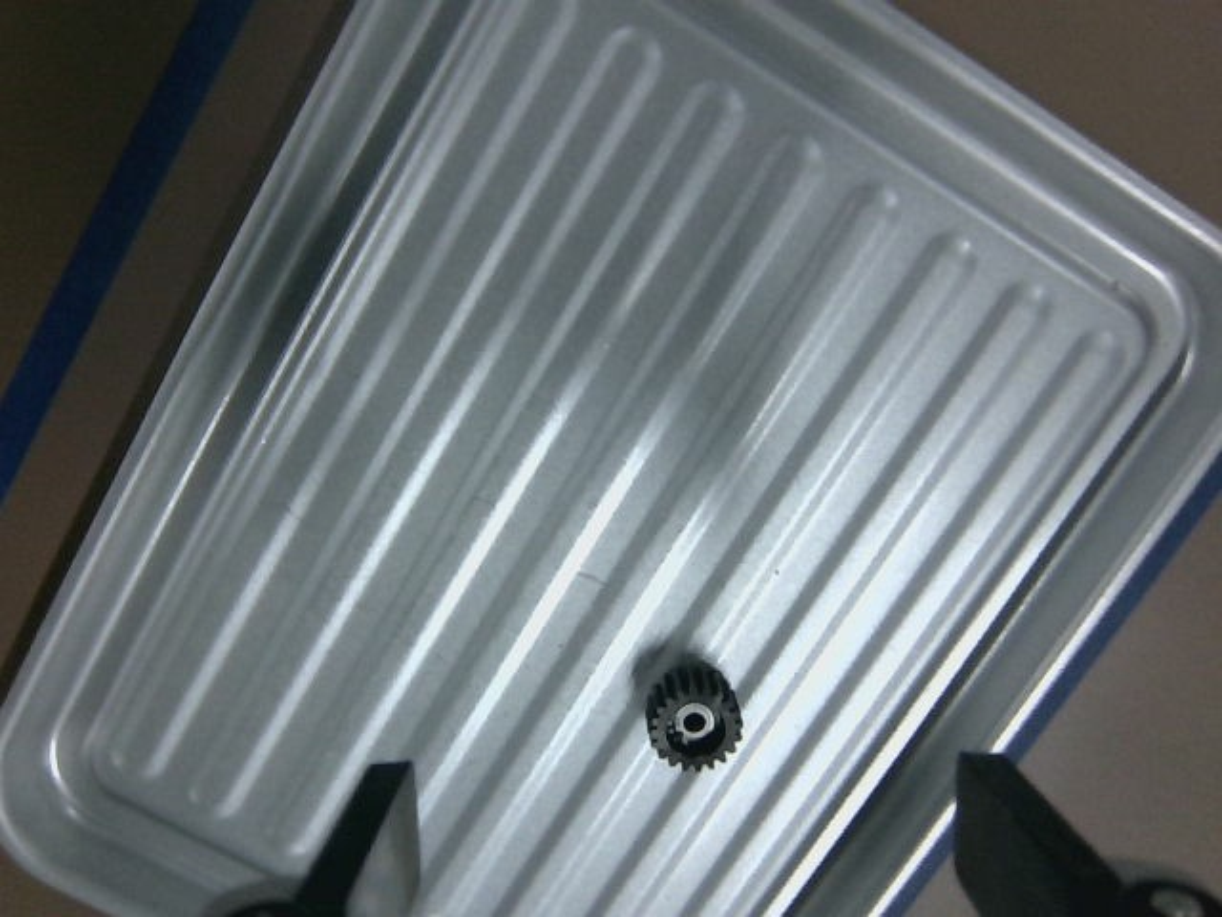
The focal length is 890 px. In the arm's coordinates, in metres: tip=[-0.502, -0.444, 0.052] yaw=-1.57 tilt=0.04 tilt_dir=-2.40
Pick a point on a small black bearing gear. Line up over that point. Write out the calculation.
Small black bearing gear: at (694, 717)
Spot straight below the gripper: (661, 681)
Error right in the image: about 0.007 m
Error up in the image: about -0.008 m
Image right, in the arm's axes = (cos(yaw), sin(yaw)) = (cos(-1.57), sin(-1.57)) = (0.001, -1.000)
Image up, in the arm's axes = (-sin(yaw), cos(yaw)) = (1.000, 0.001)
Move = error right * image right + error up * image up = 0.007 * (0.001, -1.000) + (-0.008) * (1.000, 0.001) = (-0.008, -0.007) m
New position = tip + move = (-0.502, -0.444) + (-0.008, -0.007) = (-0.510, -0.451) m
Length of the move = sqrt((-0.008)^2 + (-0.007)^2) = 0.011 m
Lined up to begin with (within 0.02 m)? 0.011 < 0.02, so yes
